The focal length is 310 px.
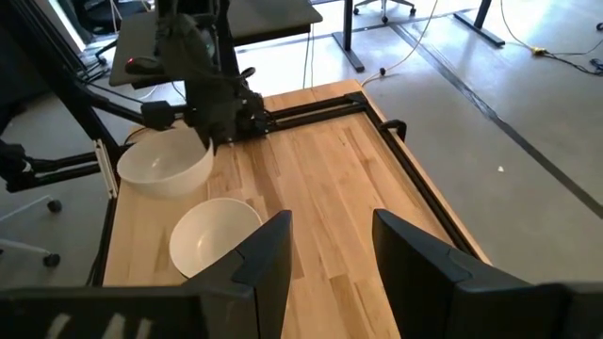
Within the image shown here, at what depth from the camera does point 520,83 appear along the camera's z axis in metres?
2.50

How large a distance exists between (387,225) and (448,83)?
283.6 centimetres

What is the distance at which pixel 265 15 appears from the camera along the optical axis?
1.18m

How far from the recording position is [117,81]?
1054 millimetres

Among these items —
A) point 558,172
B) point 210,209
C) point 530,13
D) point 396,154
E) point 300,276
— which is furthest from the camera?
point 530,13

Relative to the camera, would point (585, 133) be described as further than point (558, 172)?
Yes

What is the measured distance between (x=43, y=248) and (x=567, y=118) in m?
3.48

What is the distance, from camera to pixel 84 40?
311.9cm

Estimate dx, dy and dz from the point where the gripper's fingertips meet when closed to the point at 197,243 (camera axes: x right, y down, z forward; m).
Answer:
(-0.194, 0.104, 0.404)

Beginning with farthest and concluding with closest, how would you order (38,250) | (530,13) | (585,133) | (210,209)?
(530,13) > (585,133) > (38,250) > (210,209)

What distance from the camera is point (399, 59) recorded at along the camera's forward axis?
2881mm

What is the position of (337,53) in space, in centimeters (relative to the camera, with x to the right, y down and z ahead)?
(30.3, -116.1, 304.0)

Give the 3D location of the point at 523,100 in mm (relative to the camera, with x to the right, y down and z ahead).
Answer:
(1670, -541, 2351)

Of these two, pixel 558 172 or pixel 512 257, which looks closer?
pixel 512 257

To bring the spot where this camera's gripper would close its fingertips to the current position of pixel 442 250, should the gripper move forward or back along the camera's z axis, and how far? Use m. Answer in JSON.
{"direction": "back", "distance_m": 0.036}

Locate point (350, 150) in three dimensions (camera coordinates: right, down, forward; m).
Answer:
(0.122, -0.056, 0.855)

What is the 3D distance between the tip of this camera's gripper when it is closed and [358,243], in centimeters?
57.9

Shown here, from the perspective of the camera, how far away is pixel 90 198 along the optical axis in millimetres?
1935

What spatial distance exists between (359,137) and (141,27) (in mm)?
1101

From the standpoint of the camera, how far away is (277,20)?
114.2 centimetres

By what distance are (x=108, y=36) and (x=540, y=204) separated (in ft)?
13.50

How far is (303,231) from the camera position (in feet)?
2.27

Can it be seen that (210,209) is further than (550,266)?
No

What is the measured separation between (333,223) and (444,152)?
1599mm

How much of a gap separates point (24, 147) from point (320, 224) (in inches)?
108.54

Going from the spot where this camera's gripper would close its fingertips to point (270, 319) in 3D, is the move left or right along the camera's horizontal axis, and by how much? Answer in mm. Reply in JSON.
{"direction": "left", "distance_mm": 19}

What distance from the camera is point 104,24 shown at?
2.87 m
